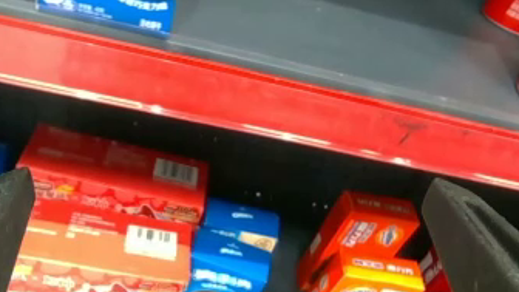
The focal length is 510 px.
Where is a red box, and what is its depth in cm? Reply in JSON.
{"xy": [93, 172], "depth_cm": 63.5}
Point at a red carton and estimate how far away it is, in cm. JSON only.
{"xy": [368, 227], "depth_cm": 66.5}
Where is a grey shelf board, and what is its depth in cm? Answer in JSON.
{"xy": [320, 11], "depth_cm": 42.2}
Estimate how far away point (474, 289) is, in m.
0.105
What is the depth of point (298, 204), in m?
0.828
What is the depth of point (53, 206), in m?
0.623
